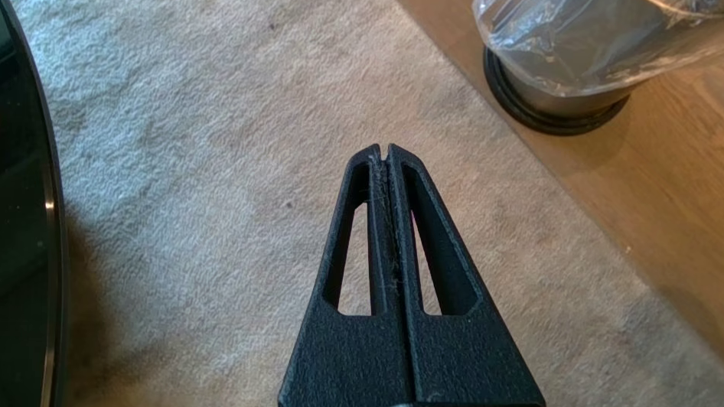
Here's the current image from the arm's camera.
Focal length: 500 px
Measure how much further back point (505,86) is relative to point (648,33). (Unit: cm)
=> 26.6
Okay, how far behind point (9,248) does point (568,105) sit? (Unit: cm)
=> 45.3
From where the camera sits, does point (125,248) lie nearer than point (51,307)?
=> No
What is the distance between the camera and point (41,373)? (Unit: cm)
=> 24.0
